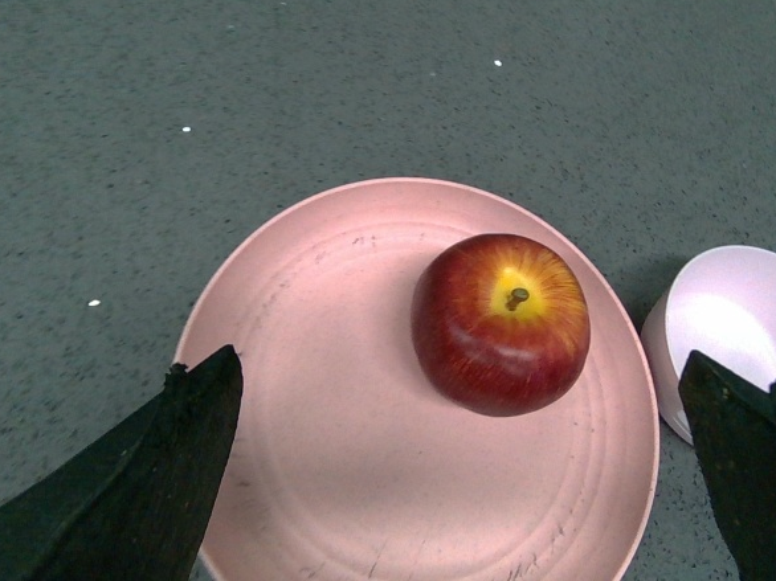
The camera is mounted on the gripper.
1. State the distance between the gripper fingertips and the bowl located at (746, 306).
about 279 millimetres
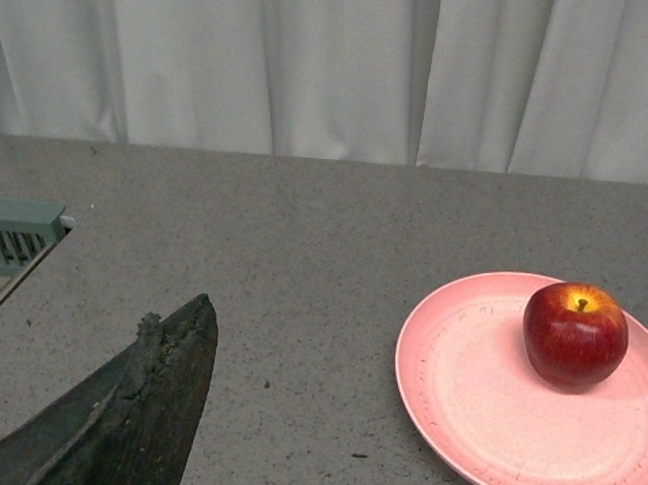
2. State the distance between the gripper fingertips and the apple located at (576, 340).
about 329 millimetres
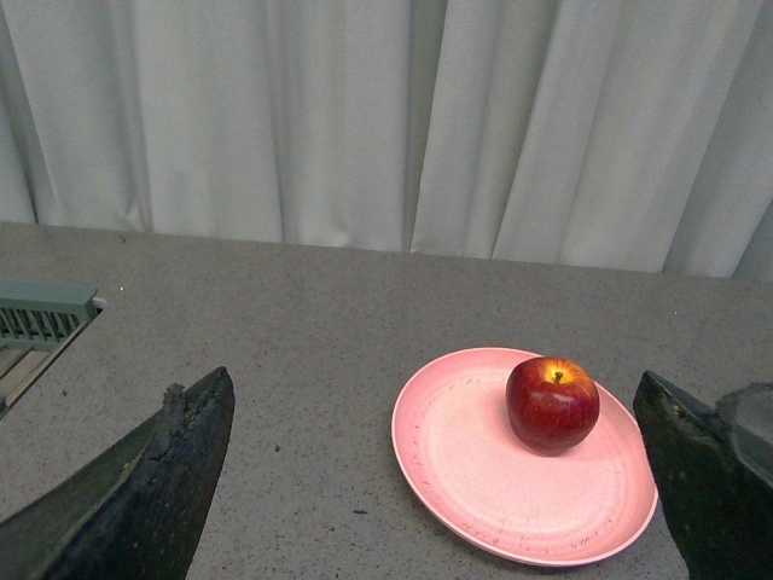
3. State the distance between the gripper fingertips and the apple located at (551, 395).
about 329 millimetres
